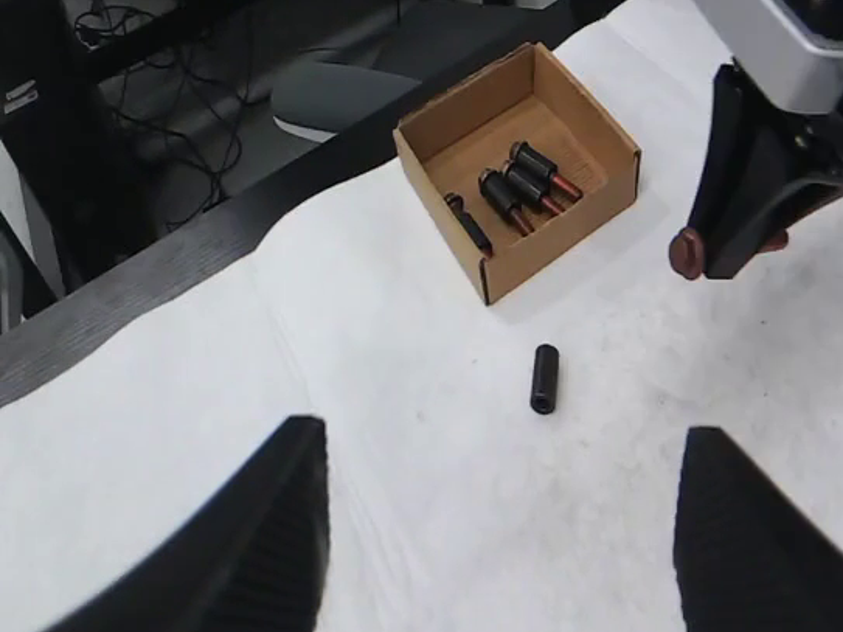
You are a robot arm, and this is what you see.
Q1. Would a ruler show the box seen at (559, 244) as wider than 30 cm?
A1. Nope

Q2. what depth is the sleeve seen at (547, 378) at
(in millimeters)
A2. The sleeve seen at (547, 378) sits about 464 mm away.

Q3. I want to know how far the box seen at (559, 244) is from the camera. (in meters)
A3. 0.533 m or so.

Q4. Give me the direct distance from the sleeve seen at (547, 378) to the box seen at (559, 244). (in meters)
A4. My estimate is 0.107 m.

